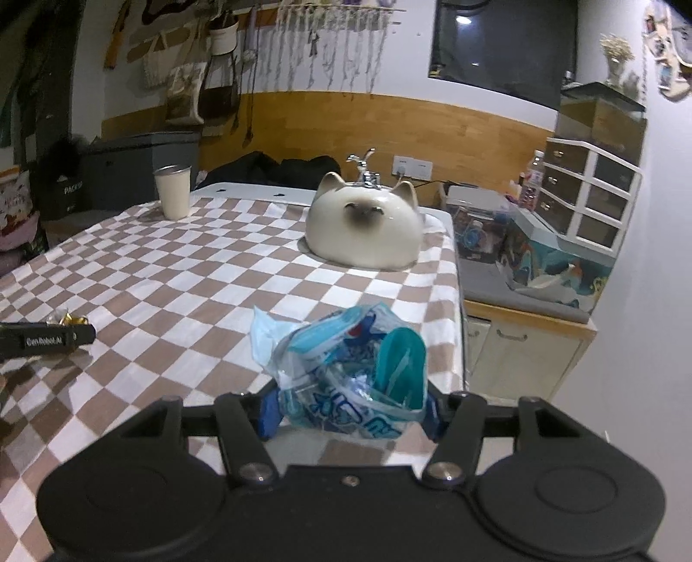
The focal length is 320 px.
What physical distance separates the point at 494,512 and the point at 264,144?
1.618m

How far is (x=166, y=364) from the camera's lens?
0.247 meters

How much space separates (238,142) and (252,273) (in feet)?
4.351

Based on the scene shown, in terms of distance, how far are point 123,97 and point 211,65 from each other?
792 mm

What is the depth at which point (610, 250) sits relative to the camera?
0.736 meters

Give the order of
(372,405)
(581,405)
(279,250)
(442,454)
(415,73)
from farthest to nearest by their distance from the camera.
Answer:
(415,73)
(581,405)
(279,250)
(372,405)
(442,454)

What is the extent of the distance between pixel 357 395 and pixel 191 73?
5.989ft

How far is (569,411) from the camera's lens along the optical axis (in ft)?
2.817

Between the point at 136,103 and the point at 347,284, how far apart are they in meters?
2.061

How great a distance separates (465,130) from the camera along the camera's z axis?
116.9 cm

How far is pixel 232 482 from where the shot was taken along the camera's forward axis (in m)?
0.053

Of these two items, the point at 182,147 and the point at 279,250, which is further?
the point at 182,147

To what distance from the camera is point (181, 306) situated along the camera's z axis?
0.324 meters

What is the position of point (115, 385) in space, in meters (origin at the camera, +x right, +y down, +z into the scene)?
(-0.204, 0.074, 0.213)

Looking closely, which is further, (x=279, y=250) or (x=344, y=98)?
(x=344, y=98)

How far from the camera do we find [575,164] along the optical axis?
0.698 m

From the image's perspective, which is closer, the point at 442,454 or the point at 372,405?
the point at 442,454

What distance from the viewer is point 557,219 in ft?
2.657

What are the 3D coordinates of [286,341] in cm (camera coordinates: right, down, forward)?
(-2.6, 1.6, 12.1)

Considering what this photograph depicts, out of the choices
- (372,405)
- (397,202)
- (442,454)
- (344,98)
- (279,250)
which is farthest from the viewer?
(344,98)

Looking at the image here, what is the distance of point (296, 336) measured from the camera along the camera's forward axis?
121 mm

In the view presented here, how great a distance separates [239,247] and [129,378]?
0.924 ft

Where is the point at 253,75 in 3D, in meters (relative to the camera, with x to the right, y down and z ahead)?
(-0.486, -1.089, 1.224)
